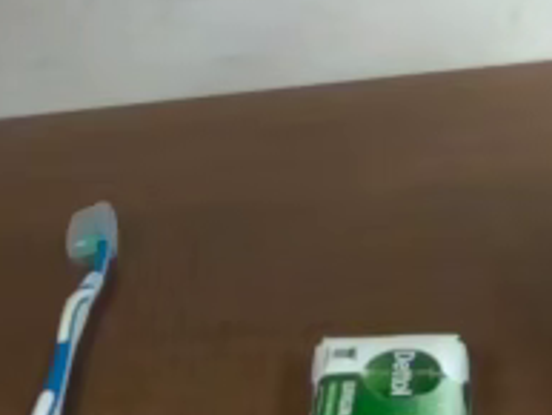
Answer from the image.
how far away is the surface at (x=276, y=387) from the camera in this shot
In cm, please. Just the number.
36.9

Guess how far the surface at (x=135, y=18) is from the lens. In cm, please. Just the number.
60.3

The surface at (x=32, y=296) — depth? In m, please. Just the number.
0.446

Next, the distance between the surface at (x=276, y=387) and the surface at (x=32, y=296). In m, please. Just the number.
0.142

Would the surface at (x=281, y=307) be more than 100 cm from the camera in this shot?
No.

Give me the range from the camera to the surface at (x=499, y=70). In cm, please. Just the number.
61.2

